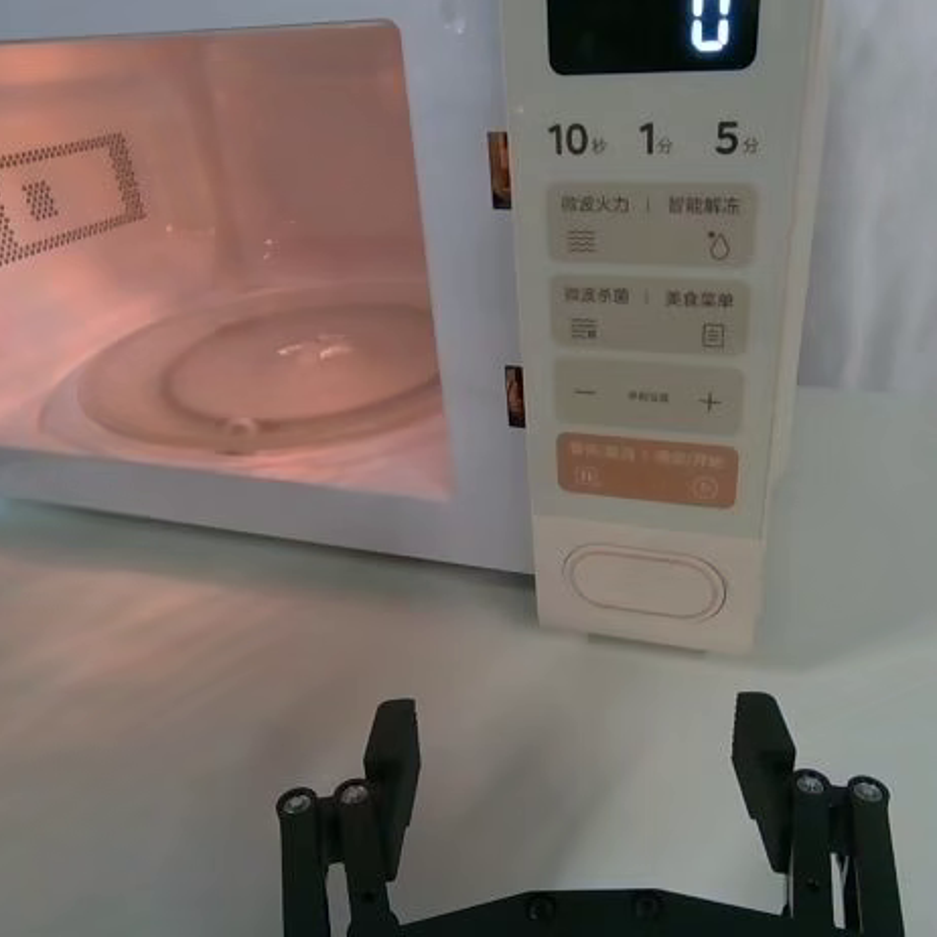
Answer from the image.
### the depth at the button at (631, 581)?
28.2 centimetres.

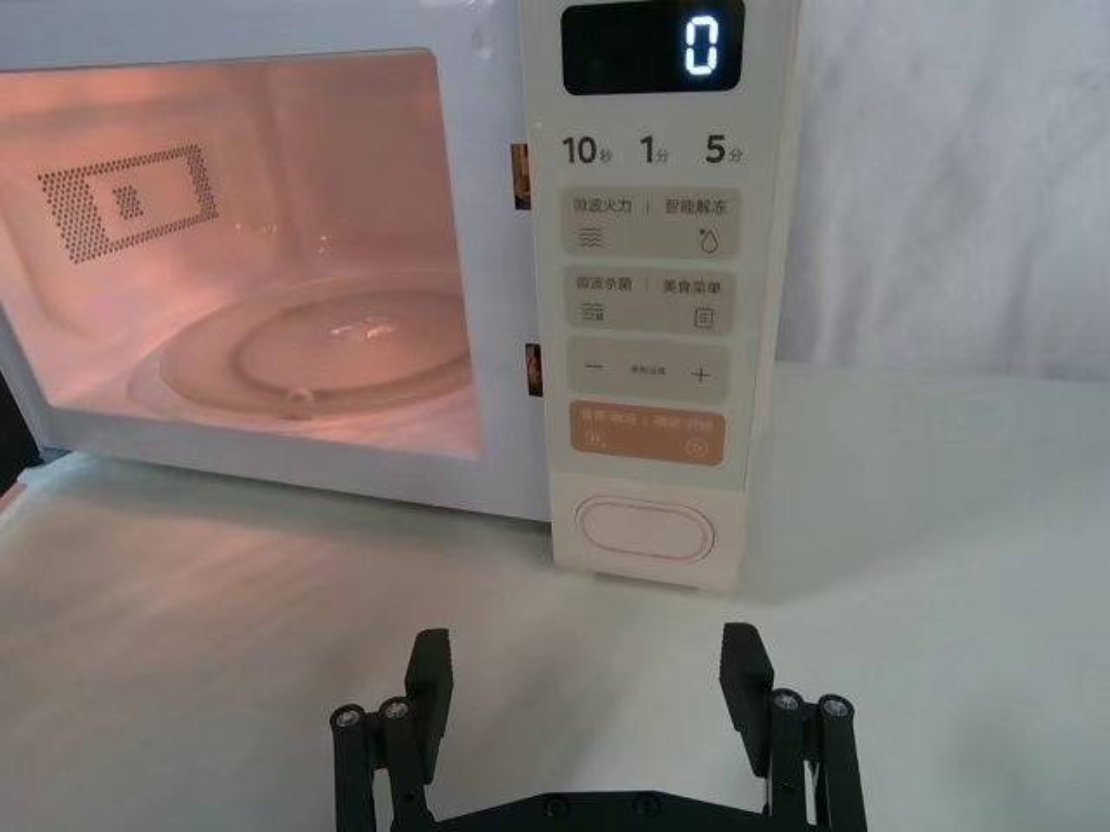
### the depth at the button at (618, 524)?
28.2 centimetres.

